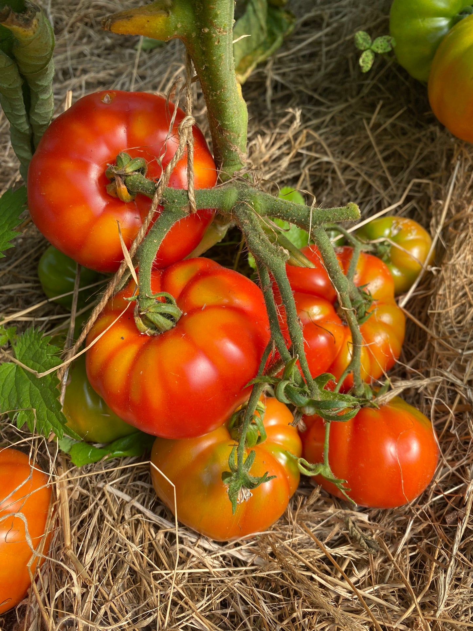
The camera sees the point at (456, 108) at a depth of 0.430 m.
A straight line from the large heirloom tomato near (86, 181) to the point at (436, 273) would be 0.262 m long.
From the look of it, the green unripe tomato near (91, 409) is 0.395 m from the camera.
From the lens, the tomato cluster on vine is about 0.328 m away.
The range from the camera to the large heirloom tomato near (86, 181) is 0.339 m.
Comparing the point at (48, 418) and the tomato calyx near (310, 400), the smaller distance from the camera belongs to the tomato calyx near (310, 400).
From where the picture was taken, the nettle leaf near (108, 450) is about 0.408 m away.
Depth-wise, of the point at (436, 273) and the point at (264, 254), the nearer is the point at (264, 254).
